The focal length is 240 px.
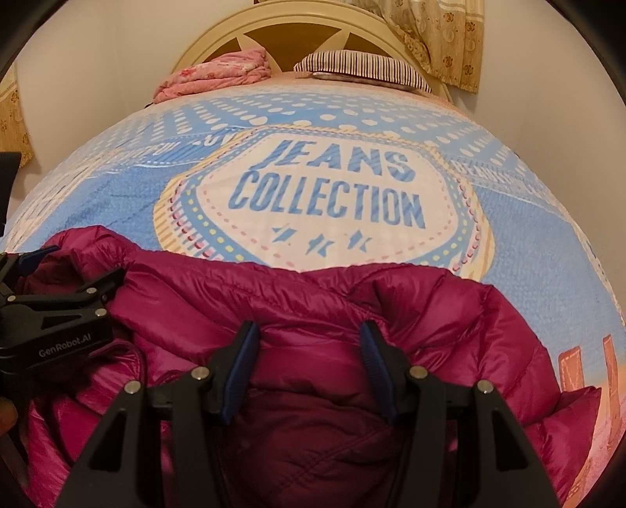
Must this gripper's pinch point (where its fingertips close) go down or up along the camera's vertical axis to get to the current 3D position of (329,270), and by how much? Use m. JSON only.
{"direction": "up", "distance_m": 0.035}

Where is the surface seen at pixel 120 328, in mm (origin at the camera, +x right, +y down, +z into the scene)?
(-108, 36, 105)

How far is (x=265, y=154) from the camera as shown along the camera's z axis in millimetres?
255

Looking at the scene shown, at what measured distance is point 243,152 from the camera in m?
0.260

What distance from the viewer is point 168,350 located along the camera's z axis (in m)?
0.103

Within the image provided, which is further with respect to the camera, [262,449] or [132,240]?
[132,240]

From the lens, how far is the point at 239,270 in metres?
0.123

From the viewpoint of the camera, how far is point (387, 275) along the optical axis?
0.374ft

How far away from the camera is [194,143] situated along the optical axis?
298 millimetres

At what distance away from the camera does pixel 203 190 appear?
0.677ft

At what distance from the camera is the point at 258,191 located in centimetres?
20.5

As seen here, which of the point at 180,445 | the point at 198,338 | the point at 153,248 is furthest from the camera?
the point at 153,248

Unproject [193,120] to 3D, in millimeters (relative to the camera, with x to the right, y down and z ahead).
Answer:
(-249, -323, 412)

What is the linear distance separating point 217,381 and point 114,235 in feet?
0.514

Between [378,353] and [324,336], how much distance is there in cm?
3.3

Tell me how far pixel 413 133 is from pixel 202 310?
16.69 inches

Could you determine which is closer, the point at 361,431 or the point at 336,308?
the point at 361,431

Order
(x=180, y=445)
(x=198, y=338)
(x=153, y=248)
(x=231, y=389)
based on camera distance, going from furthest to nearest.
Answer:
(x=153, y=248) → (x=198, y=338) → (x=231, y=389) → (x=180, y=445)

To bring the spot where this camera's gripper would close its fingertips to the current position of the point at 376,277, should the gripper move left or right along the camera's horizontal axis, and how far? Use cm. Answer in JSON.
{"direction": "right", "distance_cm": 3.3}

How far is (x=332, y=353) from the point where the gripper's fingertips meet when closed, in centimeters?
2.5

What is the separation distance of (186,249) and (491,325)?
0.201 metres

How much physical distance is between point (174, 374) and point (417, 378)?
0.349 ft

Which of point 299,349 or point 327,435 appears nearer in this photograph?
point 327,435

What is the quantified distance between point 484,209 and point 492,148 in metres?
0.356

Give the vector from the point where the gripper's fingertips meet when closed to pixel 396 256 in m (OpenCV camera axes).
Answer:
(0.063, -0.043, 0.031)

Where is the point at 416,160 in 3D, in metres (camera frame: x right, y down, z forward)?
(0.142, -0.137, 0.264)

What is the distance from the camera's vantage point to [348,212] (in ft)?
0.622
